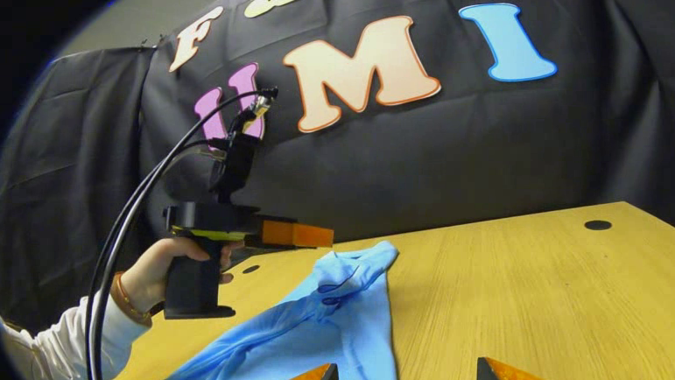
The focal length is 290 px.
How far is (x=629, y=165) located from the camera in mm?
392

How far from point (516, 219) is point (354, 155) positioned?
415 mm

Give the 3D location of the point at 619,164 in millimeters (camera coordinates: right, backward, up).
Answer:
(629, -406, 120)

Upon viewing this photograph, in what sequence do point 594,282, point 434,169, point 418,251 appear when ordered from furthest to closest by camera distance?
point 434,169 → point 418,251 → point 594,282

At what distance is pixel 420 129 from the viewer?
0.602 metres

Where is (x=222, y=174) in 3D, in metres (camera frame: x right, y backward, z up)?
(-0.123, -0.283, 0.023)

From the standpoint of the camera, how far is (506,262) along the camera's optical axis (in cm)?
34.4

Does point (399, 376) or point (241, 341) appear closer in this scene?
point (399, 376)

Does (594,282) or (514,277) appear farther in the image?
(514,277)

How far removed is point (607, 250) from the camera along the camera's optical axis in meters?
0.252

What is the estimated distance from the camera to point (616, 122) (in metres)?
0.393

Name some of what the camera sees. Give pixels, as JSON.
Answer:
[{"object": "white sleeve", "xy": [54, 352]}]

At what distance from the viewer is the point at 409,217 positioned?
0.656 metres

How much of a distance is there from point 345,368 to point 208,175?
785 mm

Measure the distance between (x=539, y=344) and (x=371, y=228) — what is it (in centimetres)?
55.1

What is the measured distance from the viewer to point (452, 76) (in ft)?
1.814

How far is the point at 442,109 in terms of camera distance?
0.573 m

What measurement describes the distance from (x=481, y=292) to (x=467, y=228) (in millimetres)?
296
